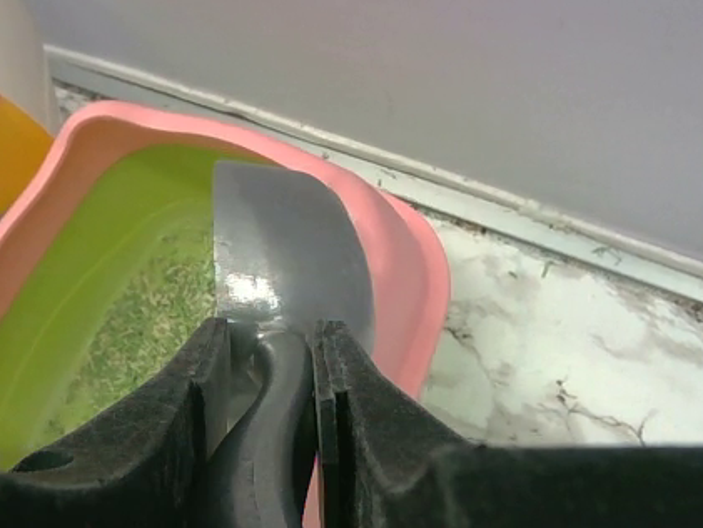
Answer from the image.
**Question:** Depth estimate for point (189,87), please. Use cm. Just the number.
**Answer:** 58.5

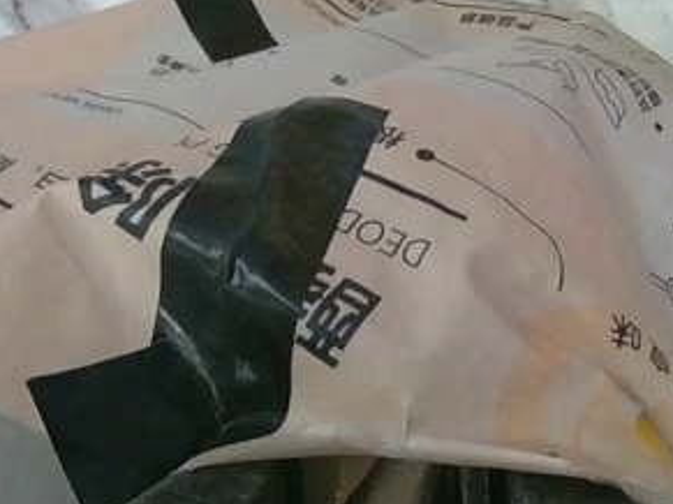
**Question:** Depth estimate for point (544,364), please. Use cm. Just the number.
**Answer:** 10.0

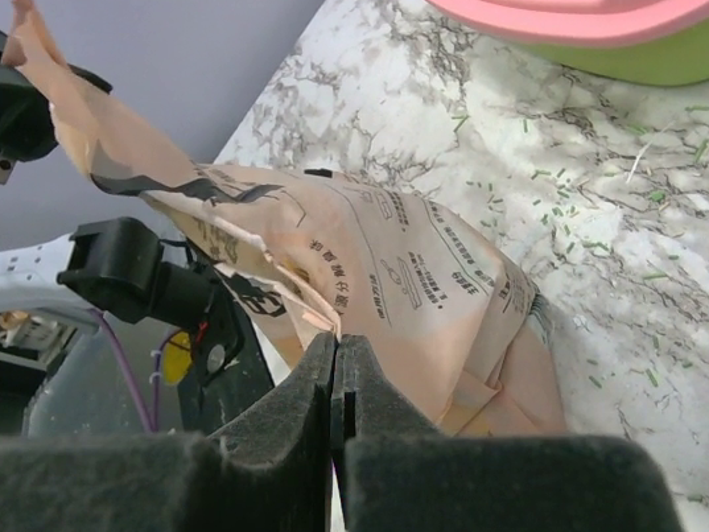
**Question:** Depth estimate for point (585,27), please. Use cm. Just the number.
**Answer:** 24.0

